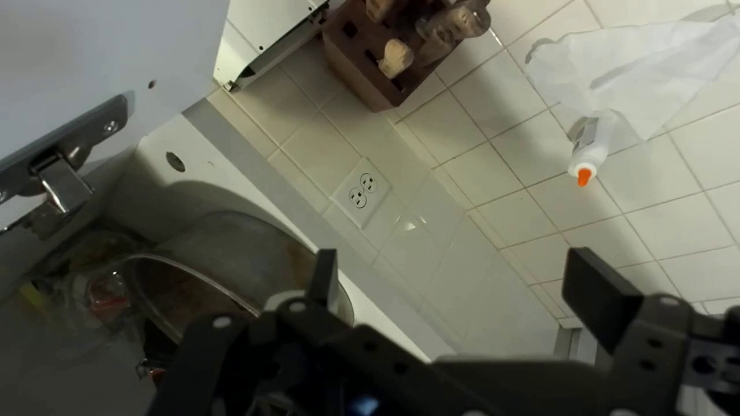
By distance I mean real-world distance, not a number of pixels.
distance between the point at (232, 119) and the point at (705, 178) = 66.4 cm
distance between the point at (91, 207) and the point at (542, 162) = 61.6 cm
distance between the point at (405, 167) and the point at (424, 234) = 12.5 cm
